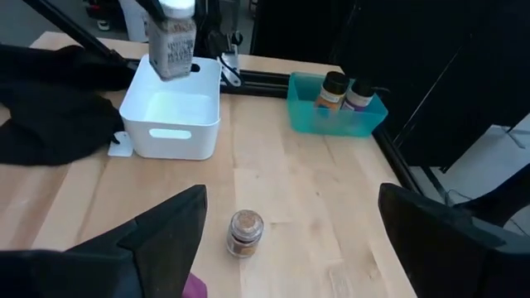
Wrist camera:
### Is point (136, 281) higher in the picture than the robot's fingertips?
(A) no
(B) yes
A

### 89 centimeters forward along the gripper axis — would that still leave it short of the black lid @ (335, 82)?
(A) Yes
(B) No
B

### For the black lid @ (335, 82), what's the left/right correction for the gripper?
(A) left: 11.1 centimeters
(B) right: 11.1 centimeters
B

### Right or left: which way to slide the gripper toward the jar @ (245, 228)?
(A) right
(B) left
B

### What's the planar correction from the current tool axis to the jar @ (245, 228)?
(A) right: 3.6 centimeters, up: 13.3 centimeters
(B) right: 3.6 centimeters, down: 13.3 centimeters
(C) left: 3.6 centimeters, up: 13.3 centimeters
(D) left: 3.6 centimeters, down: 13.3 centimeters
D

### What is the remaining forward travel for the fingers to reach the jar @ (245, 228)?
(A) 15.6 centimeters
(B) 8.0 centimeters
A

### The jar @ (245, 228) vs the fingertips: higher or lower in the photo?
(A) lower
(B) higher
A

